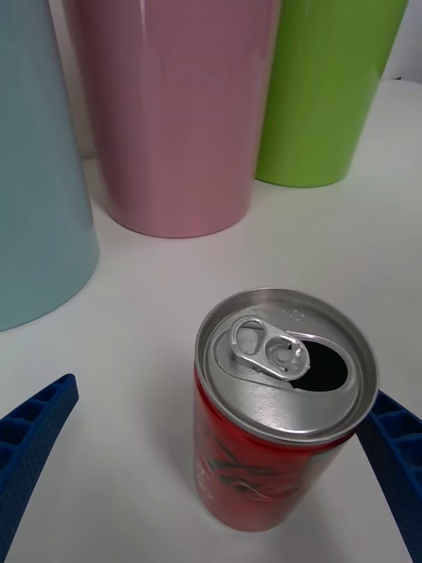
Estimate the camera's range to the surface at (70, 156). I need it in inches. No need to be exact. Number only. 8
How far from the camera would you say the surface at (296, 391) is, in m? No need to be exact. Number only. 0.10
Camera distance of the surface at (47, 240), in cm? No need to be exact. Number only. 22
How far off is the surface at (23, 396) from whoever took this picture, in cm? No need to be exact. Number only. 20
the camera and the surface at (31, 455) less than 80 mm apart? No
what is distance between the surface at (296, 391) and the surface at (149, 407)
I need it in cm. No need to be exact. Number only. 12
